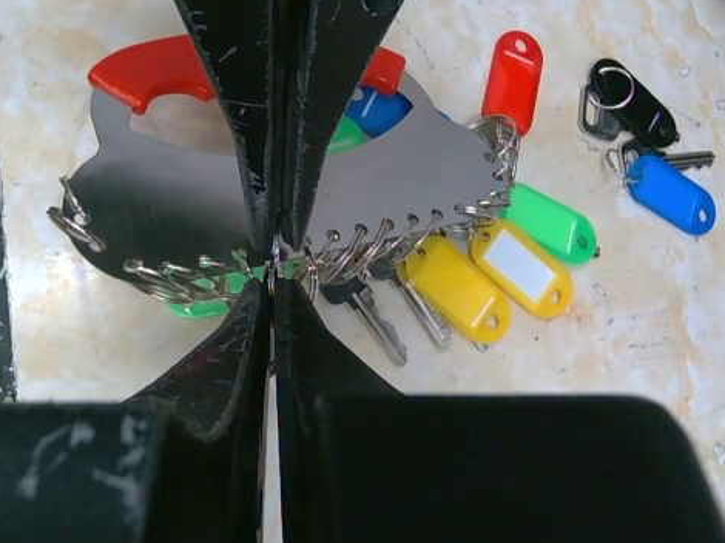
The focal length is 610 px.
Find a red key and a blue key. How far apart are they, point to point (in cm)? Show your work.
Red key: at (511, 79), depth ≈ 24.4 cm
Blue key: at (668, 193), depth ≈ 25.5 cm
Difference in the image plane ≈ 8.5 cm
Depth difference = 25.5 - 24.4 = 1.1 cm
Straight-line distance = √(difference in the image plane² + depth difference²) = √(8.5² + 1.1²) = 8.6 cm
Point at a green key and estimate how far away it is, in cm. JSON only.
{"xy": [553, 221], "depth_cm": 23.8}
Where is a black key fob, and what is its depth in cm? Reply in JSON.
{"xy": [617, 97], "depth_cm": 25.5}
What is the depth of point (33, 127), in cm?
19.8
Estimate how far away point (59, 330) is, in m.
0.190
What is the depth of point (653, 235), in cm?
25.6
